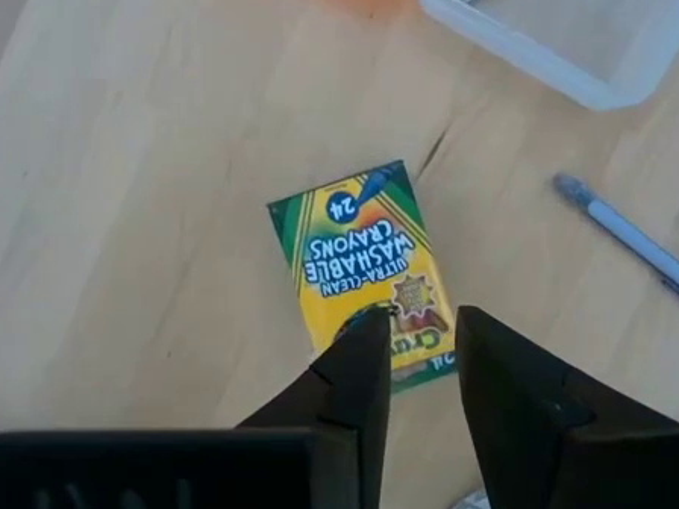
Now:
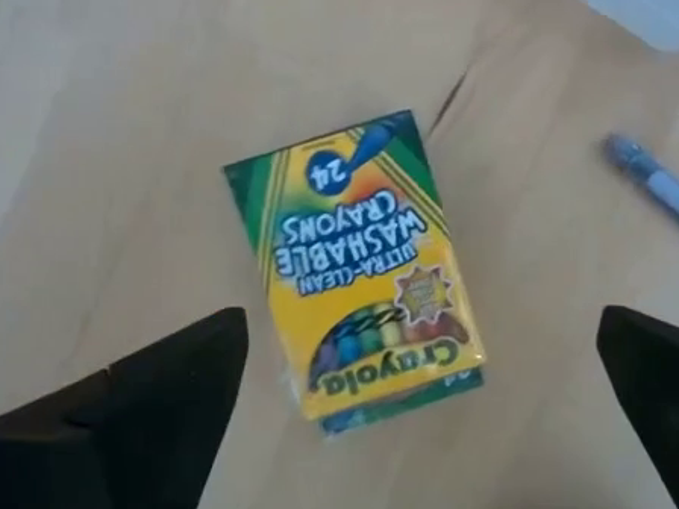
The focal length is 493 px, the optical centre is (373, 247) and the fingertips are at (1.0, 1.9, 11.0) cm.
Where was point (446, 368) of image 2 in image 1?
[431, 351]
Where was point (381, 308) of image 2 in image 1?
[382, 305]
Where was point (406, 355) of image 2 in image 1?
[401, 340]
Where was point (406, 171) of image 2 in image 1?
[399, 205]
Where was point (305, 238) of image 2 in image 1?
[326, 255]
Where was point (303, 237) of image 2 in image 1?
[325, 254]
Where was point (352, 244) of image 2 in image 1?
[360, 259]
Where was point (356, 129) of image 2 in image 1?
[362, 175]
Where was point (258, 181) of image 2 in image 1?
[292, 213]
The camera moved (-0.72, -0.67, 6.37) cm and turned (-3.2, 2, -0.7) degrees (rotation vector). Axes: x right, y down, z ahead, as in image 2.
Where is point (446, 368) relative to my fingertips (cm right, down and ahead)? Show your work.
Same point in image 1: (431, 351)
Lens distortion: small
Corrected for the turn = (431, 351) rotated by (3.2, -2, 0.7) degrees = (412, 323)
Disparity in y = 323 − 368 = -45 px
Pixels from centre = 323 − 247 = 76 px
Depth = (focal length × move down − pixels from centre × move ahead) / disparity = (493 × (-0.67) − 76 × 6.37) / (-45) = (-330.31 − 484.12) / (-45) = -814.43 / (-45) = 18.1 cm
Right of the camera = (x − centre x) × depth / focal length = (446 − 373) × 18.1 / 493 = 2.7 cm
Down from the camera = (y − centre y) × depth / focal length = (368 − 247) × 18.1 / 493 = 4.4 cm
From the fingertips = (right, down, depth) − fingertips = (2.7, 4.4, 18.1) − (1.0, 1.9, 11.0) = (1.7, 2.5, 7.1) cm
Between the fingers? no
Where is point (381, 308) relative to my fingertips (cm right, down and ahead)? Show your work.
Same point in image 1: (382, 305)
Lens distortion: small
Corrected for the turn = (382, 305) rotated by (3.2, -2, 0.7) degrees = (364, 277)
Disparity in y = 277 − 308 = -31 px
Pixels from centre = 277 − 247 = 30 px
Depth = (focal length × move down − pixels from centre × move ahead) / disparity = (493 × (-0.67) − 30 × 6.37) / (-31) = (-330.31 − 191.1) / (-31) = -521.41 / (-31) = 16.8 cm
Right of the camera = (x − centre x) × depth / focal length = (381 − 373) × 16.8 / 493 = 0.3 cm
Down from the camera = (y − centre y) × depth / focal length = (308 − 247) × 16.8 / 493 = 2.1 cm
From the fingertips = (right, down, depth) − fingertips = (0.3, 2.1, 16.8) − (1.0, 1.9, 11.0) = (-0.7, 0.2, 5.8) cm
Between the fingers? no
